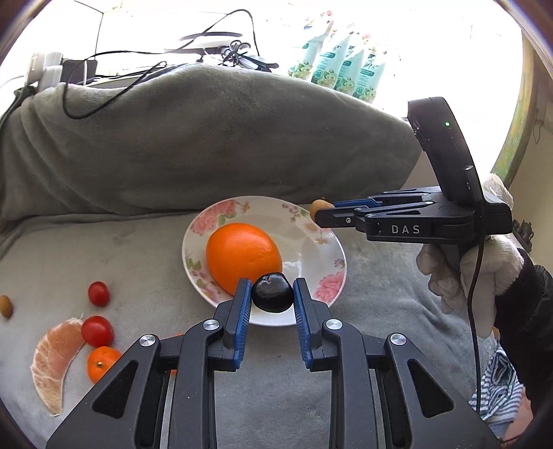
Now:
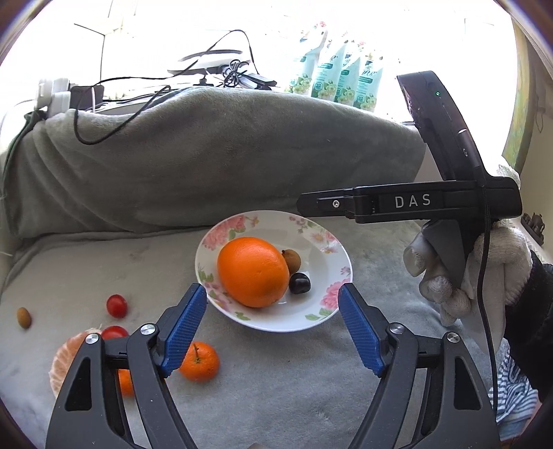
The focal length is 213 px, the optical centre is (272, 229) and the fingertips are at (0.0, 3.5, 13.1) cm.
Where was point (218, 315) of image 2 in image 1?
[205, 306]
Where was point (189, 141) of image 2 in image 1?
[183, 118]
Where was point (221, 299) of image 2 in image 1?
[209, 289]
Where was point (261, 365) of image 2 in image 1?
[251, 361]
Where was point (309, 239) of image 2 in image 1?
[302, 229]
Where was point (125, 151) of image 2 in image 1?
[114, 127]
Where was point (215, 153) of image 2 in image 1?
[209, 133]
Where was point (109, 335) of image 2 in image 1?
[91, 326]
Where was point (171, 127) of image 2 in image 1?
[165, 103]
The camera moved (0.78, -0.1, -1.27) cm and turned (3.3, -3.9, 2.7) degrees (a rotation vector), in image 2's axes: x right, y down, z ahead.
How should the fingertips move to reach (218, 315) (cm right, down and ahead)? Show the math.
Match in image 1: (205, 306)
Lens distortion: small
Without the rotation = (205, 306) rotated by (-3.3, 3.9, -2.7) degrees = (223, 321)
Shift in y = 321 - 315 = 6 px, too small to triangulate
Estimated depth ~ 20.1 cm
Right of the camera ~ -5.5 cm
Down from the camera ~ 8.8 cm
From the fingertips = (right, down, depth) - fingertips = (-5.5, 8.8, 20.1) - (0.0, 3.5, 13.1) = (-5.5, 5.3, 7.0) cm
Between the fingers? no
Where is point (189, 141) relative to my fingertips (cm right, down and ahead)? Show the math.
Match in image 1: (183, 118)
Lens distortion: too large to triangulate
Estimated depth ~ 21.3 cm
Right of the camera ~ -9.4 cm
Down from the camera ~ -10.0 cm
From the fingertips = (right, down, depth) - fingertips = (-9.4, -10.0, 21.3) - (0.0, 3.5, 13.1) = (-9.4, -13.5, 8.2) cm
Between the fingers? no
